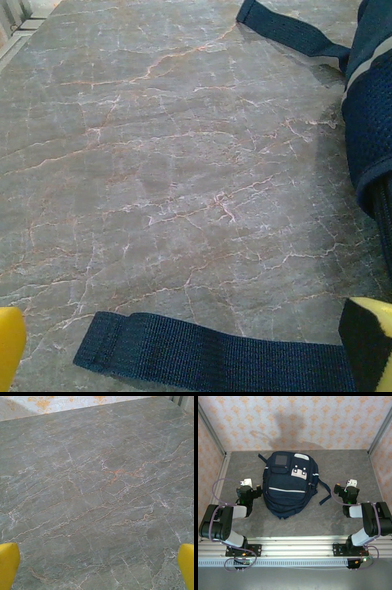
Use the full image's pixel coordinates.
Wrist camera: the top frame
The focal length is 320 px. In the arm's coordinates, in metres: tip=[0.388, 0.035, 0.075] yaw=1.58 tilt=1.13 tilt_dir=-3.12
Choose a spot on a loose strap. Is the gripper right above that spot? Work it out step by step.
Loose strap: pixel (165, 350)
Where the gripper would land: (186, 361)
Offset right in the image ≈ -0.010 m
Offset up in the image ≈ 0.004 m
Image right, in the arm's axes = (cos(yaw), sin(yaw)) = (cos(1.58), sin(1.58)) = (-0.009, 1.000)
Image up, in the arm's axes = (-sin(yaw), cos(yaw)) = (-1.000, -0.009)
Move = offset right * image right + offset up * image up = -0.010 * (-0.009, 1.000) + 0.004 * (-1.000, -0.009) = (-0.004, -0.010) m
Target = tip + move = (0.388, 0.035) + (-0.004, -0.010) = (0.384, 0.025) m
Length of the move = sqrt((-0.004)^2 + (-0.010)^2) = 0.011 m
Lined up (within 0.02 m)? 0.011 < 0.02, so yes
